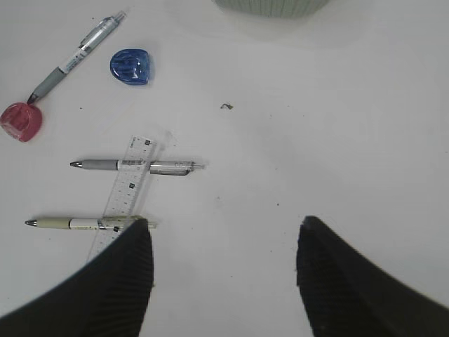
Lining up the fingers on the grey pen at x=108, y=24 means moving them 12.1 cm to the left and 4.6 cm up.
Relative to the jaws and in their own frame, the blue pencil sharpener is 9.5 cm to the left, 0.7 cm up and 28.4 cm forward.
With respect to the fingers, the ruler is located on the left.
